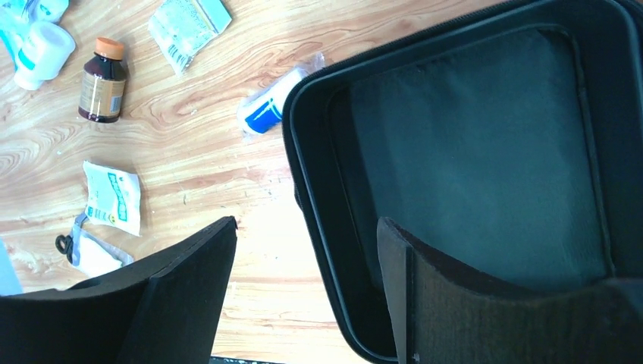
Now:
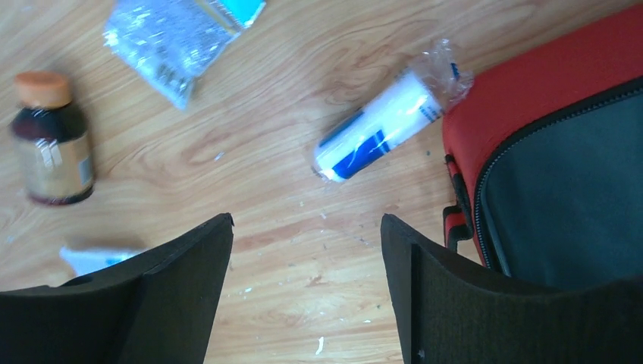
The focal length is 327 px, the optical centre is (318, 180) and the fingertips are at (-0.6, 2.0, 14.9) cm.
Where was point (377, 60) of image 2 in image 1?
[288, 62]
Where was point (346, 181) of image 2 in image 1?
[263, 142]
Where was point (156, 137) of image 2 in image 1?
[162, 93]
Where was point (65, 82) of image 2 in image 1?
[123, 47]
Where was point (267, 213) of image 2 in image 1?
[214, 159]
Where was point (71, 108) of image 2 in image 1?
[121, 64]
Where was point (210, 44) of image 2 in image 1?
[200, 38]
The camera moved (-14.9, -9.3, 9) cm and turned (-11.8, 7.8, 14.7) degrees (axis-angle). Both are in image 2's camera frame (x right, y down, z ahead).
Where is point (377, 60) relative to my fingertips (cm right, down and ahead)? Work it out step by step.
Same point in image 1: (288, 62)
Lens distortion: small
Without the rotation = (288, 62) rotated by (11.8, -7.8, -14.7) degrees = (194, -6)
Parallax in x = 194 − 377 = -183 px
Pixels from centre = 194 − 318 = -124 px
Depth = (focal length × move right − pixels from centre × move ahead) / parallax = (327 × (-14.9) − (-124) × 9) / (-183) = (-4872.3 − (-1116)) / (-183) = -3756.3 / (-183) = 20.5 cm
Right of the camera = (x − centre x) × depth / focal length = (377 − 318) × 20.5 / 327 = 3.7 cm
Down from the camera = (y − centre y) × depth / focal length = (60 − 180) × 20.5 / 327 = -7.5 cm
From the fingertips = (right, down, depth) − fingertips = (3.7, -7.5, 20.5) − (-0.6, 2.0, 14.9) = (4.3, -9.5, 5.6) cm
Is that point where the fingertips would close? no
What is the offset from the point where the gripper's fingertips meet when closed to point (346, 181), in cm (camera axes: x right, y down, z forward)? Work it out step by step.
Same point in image 1: (263, 142)
Lens distortion: small
Without the rotation = (263, 142) rotated by (11.8, -7.8, -14.7) degrees = (195, 92)
Parallax in x = 195 − 346 = -151 px
Pixels from centre = 195 − 318 = -123 px
Depth = (focal length × move right − pixels from centre × move ahead) / parallax = (327 × (-14.9) − (-123) × 9) / (-151) = (-4872.3 − (-1107)) / (-151) = -3765.3 / (-151) = 24.9 cm
Right of the camera = (x − centre x) × depth / focal length = (346 − 318) × 24.9 / 327 = 2.1 cm
Down from the camera = (y − centre y) × depth / focal length = (181 − 180) × 24.9 / 327 = 0.1 cm
From the fingertips = (right, down, depth) − fingertips = (2.1, 0.1, 24.9) − (-0.6, 2.0, 14.9) = (2.7, -1.9, 10.0) cm
Is that point where the fingertips would close? no
